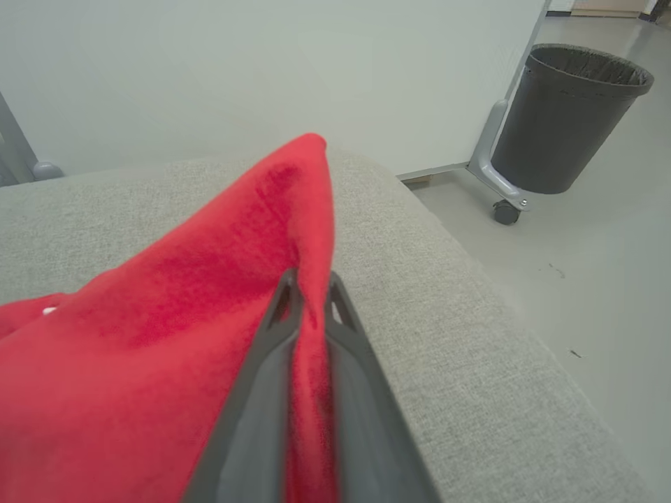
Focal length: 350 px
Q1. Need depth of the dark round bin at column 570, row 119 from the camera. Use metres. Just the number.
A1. 0.834

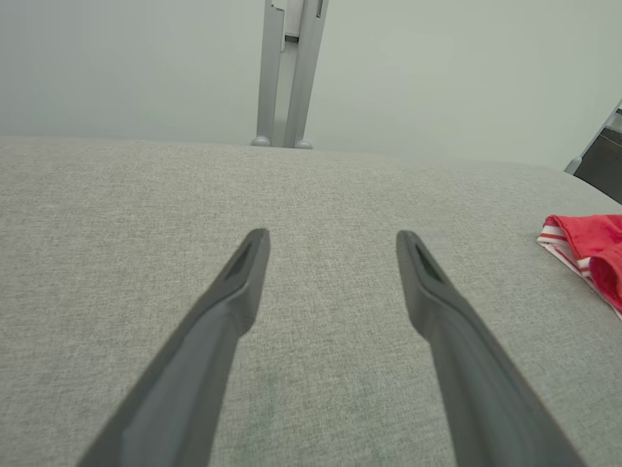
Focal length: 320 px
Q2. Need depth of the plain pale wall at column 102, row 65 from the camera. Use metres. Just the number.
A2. 0.485

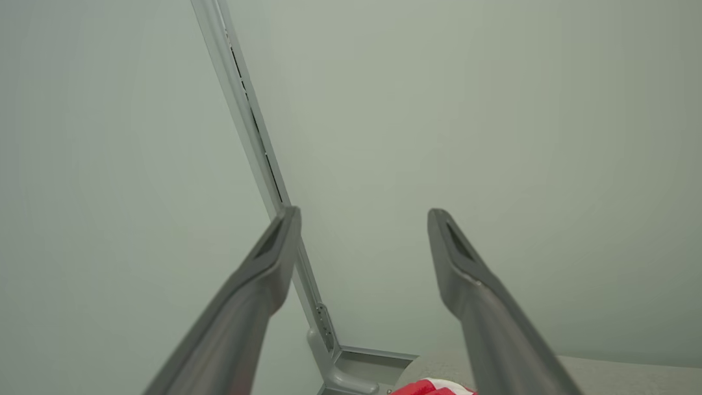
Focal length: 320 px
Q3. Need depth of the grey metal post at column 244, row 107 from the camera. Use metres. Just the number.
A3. 0.675

